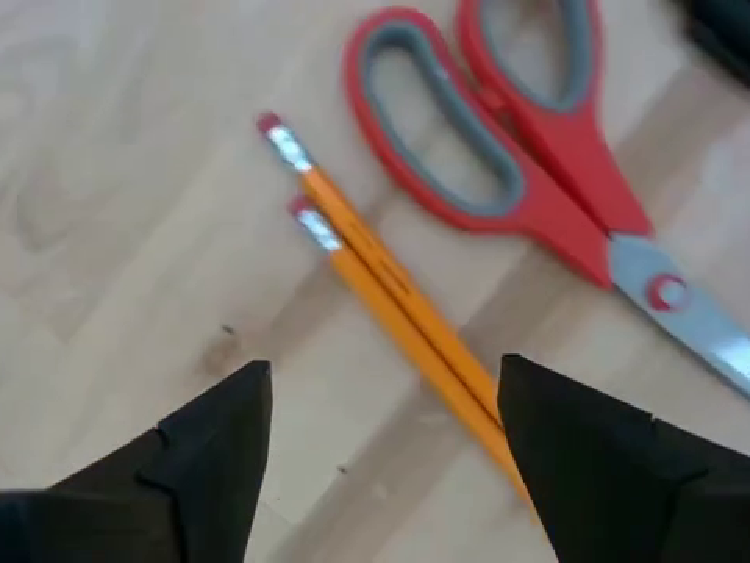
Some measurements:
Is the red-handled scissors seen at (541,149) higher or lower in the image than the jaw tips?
Higher.
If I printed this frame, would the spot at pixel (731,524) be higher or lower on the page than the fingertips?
Lower.
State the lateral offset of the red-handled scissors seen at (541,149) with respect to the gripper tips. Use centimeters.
4.8 cm to the right.
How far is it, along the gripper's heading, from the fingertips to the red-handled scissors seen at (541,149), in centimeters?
5.1 cm.
